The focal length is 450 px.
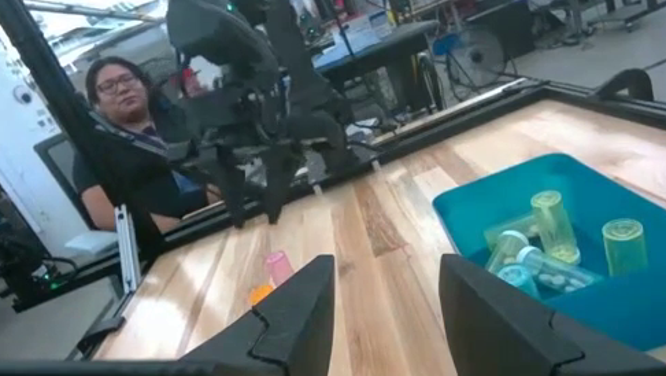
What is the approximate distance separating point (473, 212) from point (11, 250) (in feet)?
2.61

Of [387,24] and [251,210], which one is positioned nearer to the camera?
[251,210]

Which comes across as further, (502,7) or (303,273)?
(502,7)

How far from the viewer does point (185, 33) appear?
39.8 centimetres

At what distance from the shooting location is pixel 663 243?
10.52 inches

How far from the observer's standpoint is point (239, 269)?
597 mm

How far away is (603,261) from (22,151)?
13.993 feet

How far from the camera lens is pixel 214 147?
0.45 m

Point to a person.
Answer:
(118, 118)

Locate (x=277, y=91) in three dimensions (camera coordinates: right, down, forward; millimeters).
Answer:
(-58, -101, 471)

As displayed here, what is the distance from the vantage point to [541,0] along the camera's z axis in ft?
12.31

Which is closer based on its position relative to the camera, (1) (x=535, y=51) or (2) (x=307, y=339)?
(2) (x=307, y=339)

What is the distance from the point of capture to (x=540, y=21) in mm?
3804

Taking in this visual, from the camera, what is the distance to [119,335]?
559 millimetres

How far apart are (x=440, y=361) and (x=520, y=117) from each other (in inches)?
19.71

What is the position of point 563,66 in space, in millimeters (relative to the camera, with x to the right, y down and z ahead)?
(1772, -930, 3362)

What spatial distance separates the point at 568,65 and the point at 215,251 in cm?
347.1

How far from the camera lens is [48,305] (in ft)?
2.65
